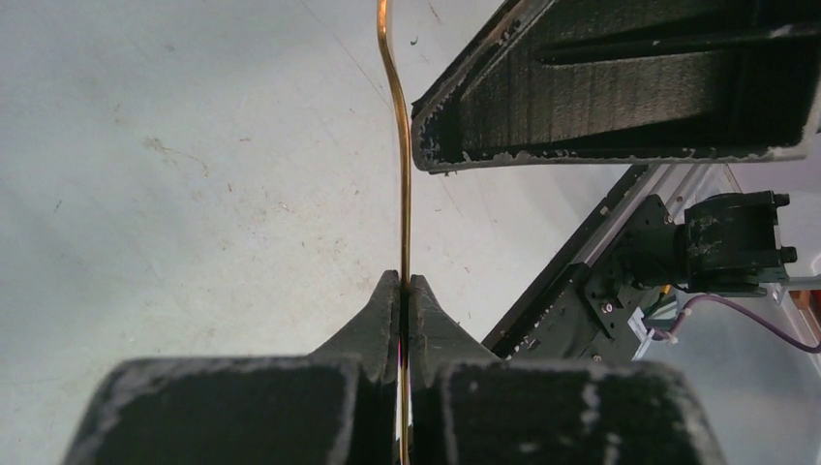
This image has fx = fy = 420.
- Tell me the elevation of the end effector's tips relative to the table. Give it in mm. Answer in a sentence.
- To bring its tips level with the table, the hand must descend 167 millimeters.
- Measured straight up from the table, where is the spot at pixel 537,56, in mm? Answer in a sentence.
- Relative to the table, the height of the spot at pixel 537,56 is 241 millimeters.
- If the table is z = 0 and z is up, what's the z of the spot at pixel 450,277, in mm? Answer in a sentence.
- The spot at pixel 450,277 is 0 millimeters above the table.
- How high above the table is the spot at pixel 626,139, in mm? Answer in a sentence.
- Measured up from the table, the spot at pixel 626,139 is at 245 millimeters.
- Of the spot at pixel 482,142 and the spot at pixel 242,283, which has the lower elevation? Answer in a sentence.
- The one that's lower is the spot at pixel 242,283.
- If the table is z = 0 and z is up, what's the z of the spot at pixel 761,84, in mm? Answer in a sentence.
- Measured up from the table, the spot at pixel 761,84 is at 266 millimeters.
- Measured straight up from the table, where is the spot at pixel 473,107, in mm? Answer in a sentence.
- The spot at pixel 473,107 is 229 millimeters above the table.
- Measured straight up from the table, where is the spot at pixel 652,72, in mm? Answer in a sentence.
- The spot at pixel 652,72 is 253 millimeters above the table.
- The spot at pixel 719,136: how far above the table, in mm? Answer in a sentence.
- The spot at pixel 719,136 is 258 millimeters above the table.
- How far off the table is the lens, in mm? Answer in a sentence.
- The camera is 299 millimeters above the table.
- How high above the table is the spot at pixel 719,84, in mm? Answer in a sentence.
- The spot at pixel 719,84 is 260 millimeters above the table.
